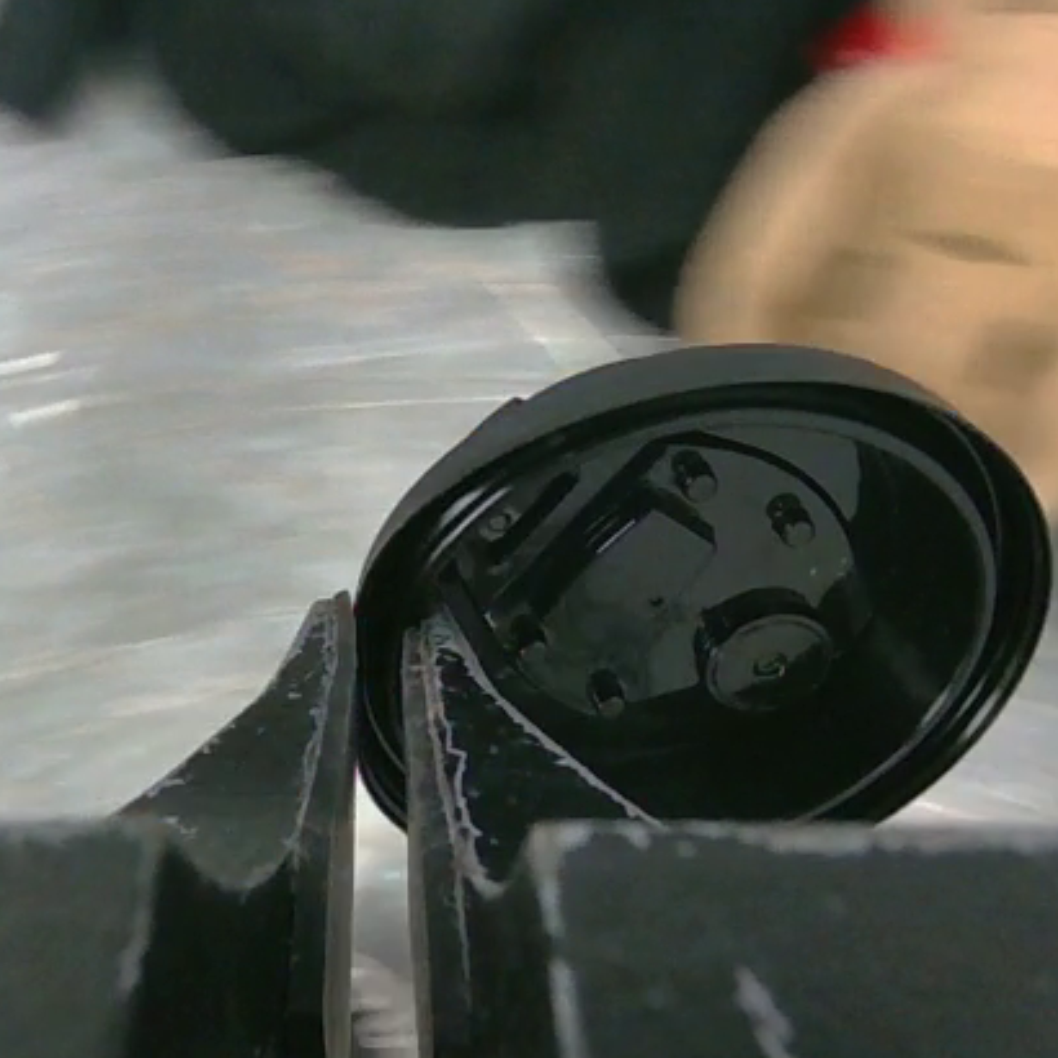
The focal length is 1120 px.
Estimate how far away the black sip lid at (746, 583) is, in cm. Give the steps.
Actual span: about 8.7 cm
Opposite edges: (363, 588), (1049, 580)
Span in pixels = sqrt((1049 - 363)^2 + (588 - 580)^2) = 686 px
Depth = focal length * actual span / span in pixels = 1120 * 8.7 / 686 = 14.2 cm
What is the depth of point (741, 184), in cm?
32.4
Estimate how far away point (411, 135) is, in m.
0.392
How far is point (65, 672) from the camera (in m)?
0.452
